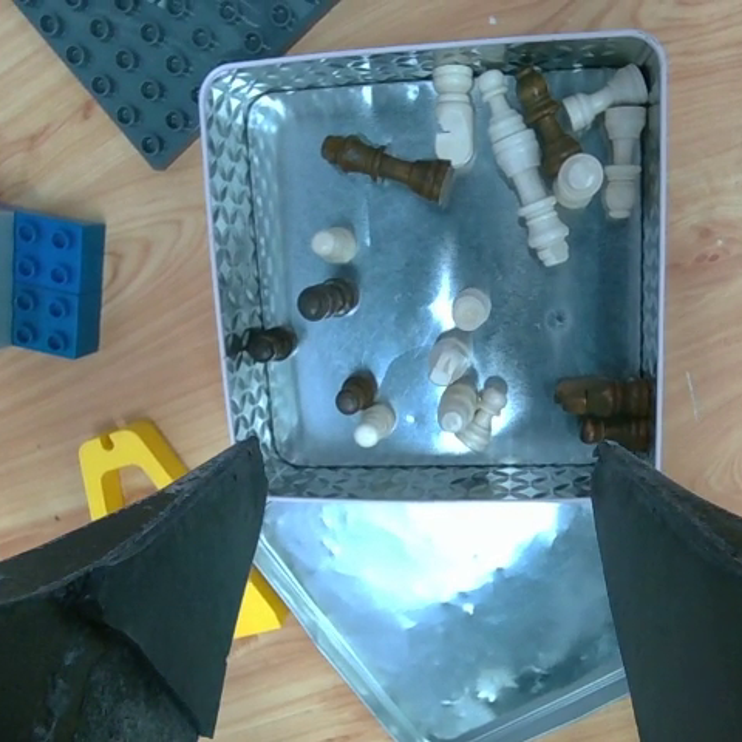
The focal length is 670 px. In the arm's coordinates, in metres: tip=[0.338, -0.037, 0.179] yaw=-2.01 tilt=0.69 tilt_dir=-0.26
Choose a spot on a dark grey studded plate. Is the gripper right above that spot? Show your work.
Dark grey studded plate: at (141, 47)
Going straight down, the gripper lands at: (474, 348)
Error right in the picture ≈ -0.149 m
Error up in the picture ≈ 0.124 m
Picture right, in the arm's axes = (cos(yaw), sin(yaw)) = (cos(-2.01), sin(-2.01)) = (-0.425, -0.905)
Picture up, in the arm's axes = (-sin(yaw), cos(yaw)) = (0.905, -0.425)
Move = error right × picture right + error up × picture up = -0.149 × (-0.425, -0.905) + 0.124 × (0.905, -0.425) = (0.176, 0.082) m
Goal = tip + move = (0.338, -0.037) + (0.176, 0.082) = (0.514, 0.045) m
Length of the move = √(0.176² + 0.082²) = 0.194 m
Lined up (within 0.02 m)? 0.194 ≥ 0.02, so no
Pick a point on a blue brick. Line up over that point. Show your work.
Blue brick: at (54, 316)
Going straight down, the gripper lands at: (474, 348)
Error right in the picture ≈ -0.195 m
Error up in the picture ≈ 0.007 m
Picture right, in the arm's axes = (cos(yaw), sin(yaw)) = (cos(-2.01), sin(-2.01)) = (-0.425, -0.905)
Picture up, in the arm's axes = (-sin(yaw), cos(yaw)) = (0.905, -0.425)
Move = error right × picture right + error up × picture up = -0.195 × (-0.425, -0.905) + 0.007 × (0.905, -0.425) = (0.089, 0.174) m
Goal = tip + move = (0.338, -0.037) + (0.089, 0.174) = (0.427, 0.137) m
Length of the move = √(0.089² + 0.174²) = 0.195 m
Lined up before moving (within 0.02 m)? 0.195 ≥ 0.02, so no
